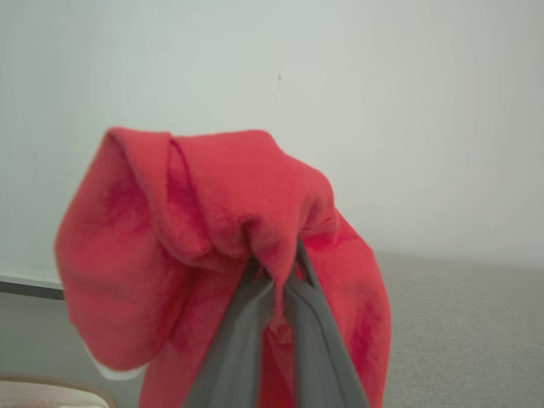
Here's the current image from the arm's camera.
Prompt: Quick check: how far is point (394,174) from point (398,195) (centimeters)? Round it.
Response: Approx. 5 centimeters.

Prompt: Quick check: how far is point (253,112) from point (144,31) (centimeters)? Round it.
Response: Approx. 22 centimeters.

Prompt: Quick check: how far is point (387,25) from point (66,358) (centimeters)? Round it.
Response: Approx. 92 centimeters.

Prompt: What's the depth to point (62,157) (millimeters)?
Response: Approx. 560 millimeters.

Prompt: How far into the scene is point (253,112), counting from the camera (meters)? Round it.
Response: Approx. 0.51 meters.

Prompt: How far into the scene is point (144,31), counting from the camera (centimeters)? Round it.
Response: Approx. 47 centimeters.

